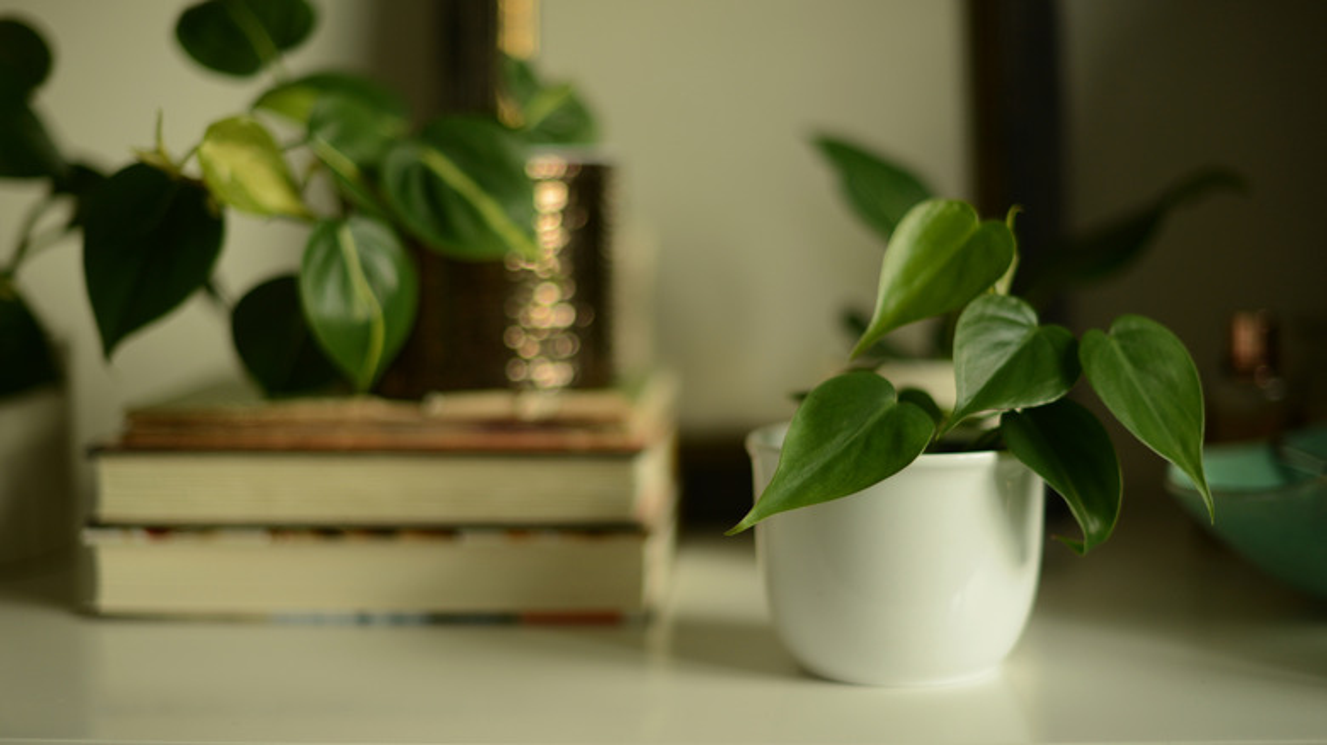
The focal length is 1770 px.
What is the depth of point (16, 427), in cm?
83.9
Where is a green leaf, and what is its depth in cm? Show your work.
Location: (1121, 237)
Opposite edges: (1025, 293), (1232, 172)
Apparent span = √((1232 − 1025)² + (293 − 172)²) = 240 px
Physical span ≈ 11.2 cm
Depth = focal length × physical span ÷ apparent span = 1770 × 11.2 ÷ 240 = 82.6 cm
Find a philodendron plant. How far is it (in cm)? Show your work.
Location: (992, 383)
Opposite edges: (812, 390), (1200, 386)
Apparent span = √((1200 − 812)² + (390 − 386)²) = 388 px
Physical span ≈ 13.4 cm
Depth = focal length × physical span ÷ apparent span = 1770 × 13.4 ÷ 388 = 61.1 cm
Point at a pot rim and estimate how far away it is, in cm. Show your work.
Location: (926, 460)
Opposite edges: (746, 439), (1011, 456)
Apparent span = √((1011 − 746)² + (456 − 439)²) = 266 px
Physical span ≈ 10.3 cm
Depth = focal length × physical span ÷ apparent span = 1770 × 10.3 ÷ 266 = 68.5 cm
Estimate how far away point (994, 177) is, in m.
0.911
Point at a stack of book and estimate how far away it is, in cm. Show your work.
Location: (390, 509)
Opposite edges: (89, 519), (676, 499)
Apparent span = √((676 − 89)² + (519 − 499)²) = 587 px
Physical span ≈ 24.7 cm
Depth = focal length × physical span ÷ apparent span = 1770 × 24.7 ÷ 587 = 74.5 cm
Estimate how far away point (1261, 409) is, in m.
0.842
